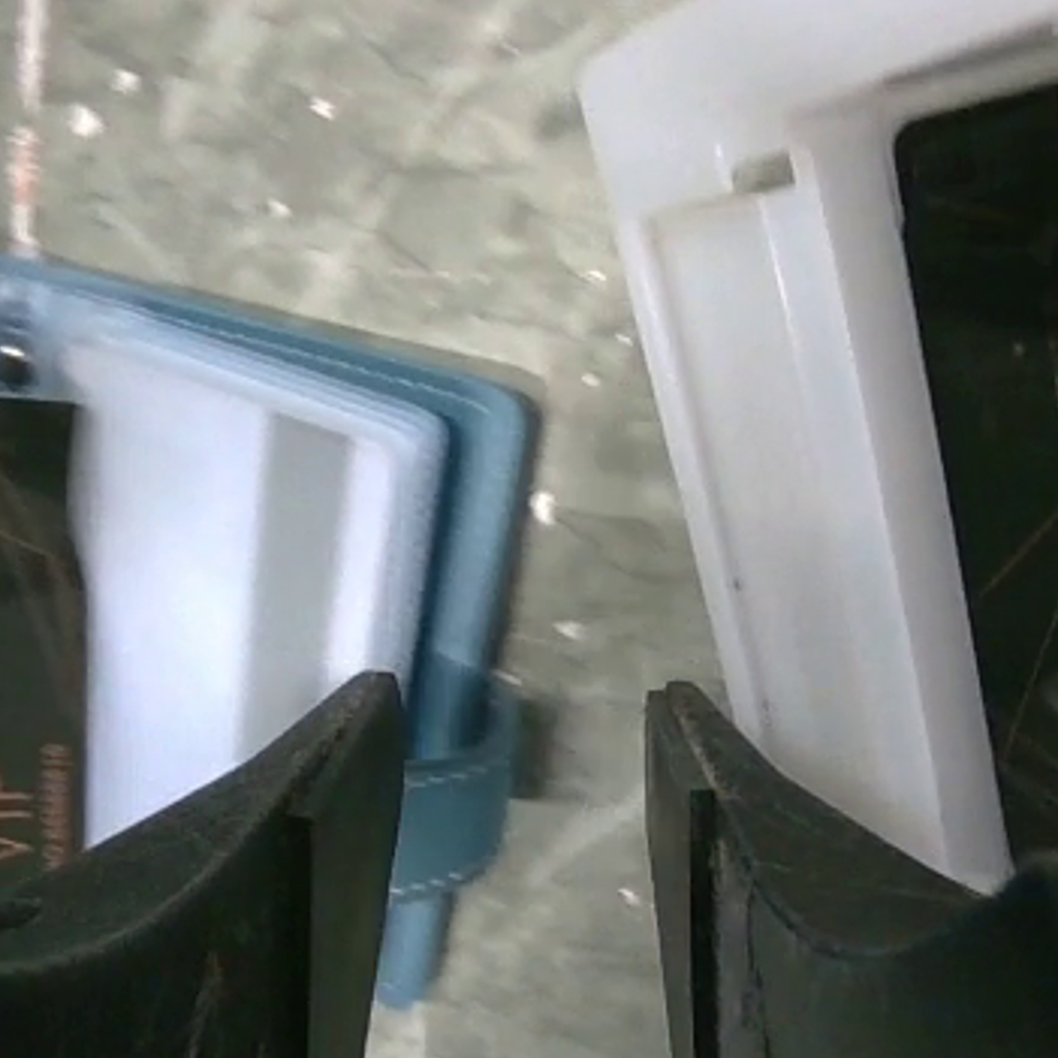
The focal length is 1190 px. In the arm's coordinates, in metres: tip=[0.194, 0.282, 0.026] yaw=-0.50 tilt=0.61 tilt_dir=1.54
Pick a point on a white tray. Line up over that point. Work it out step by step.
White tray: at (788, 447)
Going straight down, the gripper lands at: (584, 639)
Gap right in the picture ≈ 0.031 m
Gap up in the picture ≈ 0.039 m
Picture right, in the arm's axes = (cos(yaw), sin(yaw)) = (cos(-0.50), sin(-0.50)) = (0.878, -0.479)
Picture up, in the arm's axes = (-sin(yaw), cos(yaw)) = (0.479, 0.878)
Move = gap right × picture right + gap up × picture up = 0.031 × (0.878, -0.479) + 0.039 × (0.479, 0.878) = (0.046, 0.019) m
New position = tip + move = (0.194, 0.282) + (0.046, 0.019) = (0.240, 0.301) m
Length of the move = √(0.046² + 0.019²) = 0.050 m
Already lined up (within 0.02 m)? 0.050 ≥ 0.02, so no
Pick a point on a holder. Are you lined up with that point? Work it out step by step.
Holder: at (230, 538)
Going straight down, the gripper lands at: (584, 639)
Gap right in the picture ≈ -0.047 m
Gap up in the picture ≈ 0.013 m
Picture right, in the arm's axes = (cos(yaw), sin(yaw)) = (cos(-0.50), sin(-0.50)) = (0.878, -0.479)
Picture up, in the arm's axes = (-sin(yaw), cos(yaw)) = (0.479, 0.878)
Move = gap right × picture right + gap up × picture up = -0.047 × (0.878, -0.479) + 0.013 × (0.479, 0.878) = (-0.035, 0.034) m
New position = tip + move = (0.194, 0.282) + (-0.035, 0.034) = (0.159, 0.316) m
Length of the move = √((-0.035)² + 0.034²) = 0.049 m
Lined up (within 0.02 m)? 0.049 ≥ 0.02, so no
